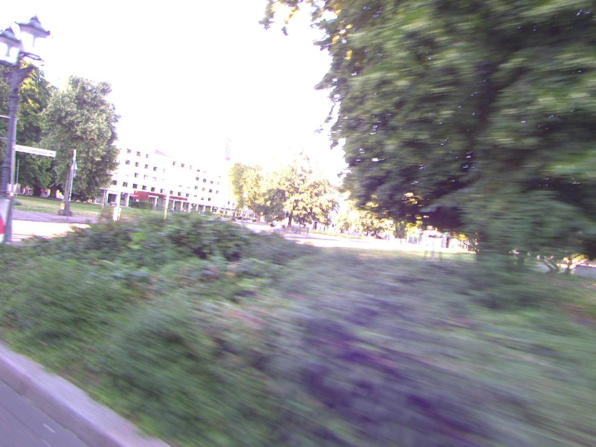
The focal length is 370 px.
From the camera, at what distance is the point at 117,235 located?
606 centimetres

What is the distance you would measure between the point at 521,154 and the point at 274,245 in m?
3.98

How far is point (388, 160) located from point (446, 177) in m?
1.39

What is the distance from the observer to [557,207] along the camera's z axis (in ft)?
12.9

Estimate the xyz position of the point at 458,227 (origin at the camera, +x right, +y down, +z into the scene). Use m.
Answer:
(5.03, 0.12, 11.29)

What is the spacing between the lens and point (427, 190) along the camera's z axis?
6.96m

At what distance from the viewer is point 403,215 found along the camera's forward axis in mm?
10600

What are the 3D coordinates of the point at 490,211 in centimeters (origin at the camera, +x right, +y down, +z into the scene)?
(234, -15, 438)

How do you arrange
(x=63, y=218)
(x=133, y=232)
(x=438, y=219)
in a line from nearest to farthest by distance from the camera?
(x=133, y=232) < (x=438, y=219) < (x=63, y=218)

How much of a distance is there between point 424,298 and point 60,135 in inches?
1223

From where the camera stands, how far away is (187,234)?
242 inches

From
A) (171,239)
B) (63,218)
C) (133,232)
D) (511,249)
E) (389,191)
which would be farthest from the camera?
(63,218)

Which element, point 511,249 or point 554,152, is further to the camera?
point 554,152

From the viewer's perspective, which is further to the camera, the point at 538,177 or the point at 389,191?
the point at 389,191

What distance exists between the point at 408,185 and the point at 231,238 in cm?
359

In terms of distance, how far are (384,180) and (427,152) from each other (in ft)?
11.1

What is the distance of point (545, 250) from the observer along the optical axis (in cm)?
357

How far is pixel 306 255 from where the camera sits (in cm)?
598

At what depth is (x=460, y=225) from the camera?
409 inches

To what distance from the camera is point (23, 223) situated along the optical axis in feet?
53.6

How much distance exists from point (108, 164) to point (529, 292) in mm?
28584

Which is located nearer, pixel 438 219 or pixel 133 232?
pixel 133 232

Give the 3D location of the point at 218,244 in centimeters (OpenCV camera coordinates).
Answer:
(-136, 35, 640)
